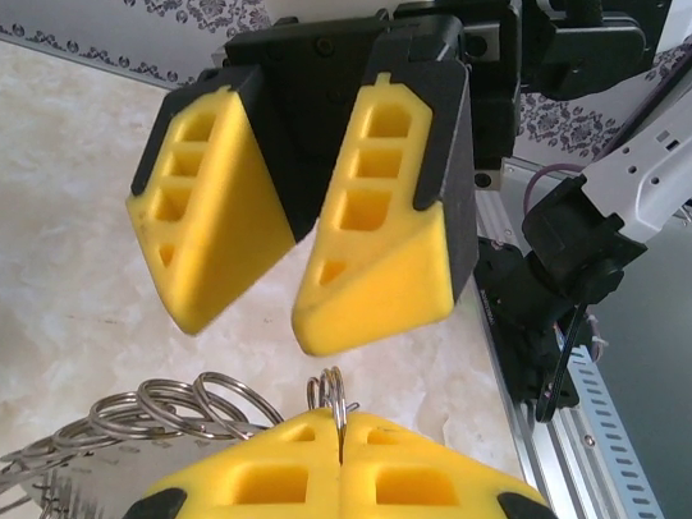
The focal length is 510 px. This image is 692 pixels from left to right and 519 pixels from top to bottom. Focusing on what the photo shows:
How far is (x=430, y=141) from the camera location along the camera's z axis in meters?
0.107

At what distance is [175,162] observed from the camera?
0.134 metres

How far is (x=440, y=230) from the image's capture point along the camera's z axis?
0.335ft

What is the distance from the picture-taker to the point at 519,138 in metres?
0.732

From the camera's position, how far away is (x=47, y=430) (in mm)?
290

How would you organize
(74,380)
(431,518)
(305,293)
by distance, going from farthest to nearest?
(74,380) → (305,293) → (431,518)

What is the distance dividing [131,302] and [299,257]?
152 mm

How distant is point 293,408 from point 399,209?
28.3 centimetres

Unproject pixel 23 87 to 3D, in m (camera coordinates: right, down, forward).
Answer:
(-0.310, -0.165, 0.472)

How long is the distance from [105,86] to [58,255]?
23.7 centimetres

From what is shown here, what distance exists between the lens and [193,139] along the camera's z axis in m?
0.140

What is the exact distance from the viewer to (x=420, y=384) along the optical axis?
413 millimetres

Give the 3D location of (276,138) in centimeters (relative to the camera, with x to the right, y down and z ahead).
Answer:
(-2.2, -3.8, 15.7)

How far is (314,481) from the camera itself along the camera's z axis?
0.068 m

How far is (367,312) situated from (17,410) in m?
0.280

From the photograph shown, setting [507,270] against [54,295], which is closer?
[54,295]

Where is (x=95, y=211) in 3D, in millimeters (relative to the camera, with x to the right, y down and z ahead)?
(-205, -39, 406)

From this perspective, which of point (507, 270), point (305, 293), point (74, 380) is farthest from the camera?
point (507, 270)

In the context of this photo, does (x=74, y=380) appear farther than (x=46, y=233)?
No

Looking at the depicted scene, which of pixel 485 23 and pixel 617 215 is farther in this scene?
pixel 617 215

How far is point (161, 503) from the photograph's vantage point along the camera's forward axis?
0.062m

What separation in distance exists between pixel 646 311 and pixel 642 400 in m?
0.152

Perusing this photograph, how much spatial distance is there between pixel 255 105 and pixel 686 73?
2.407ft
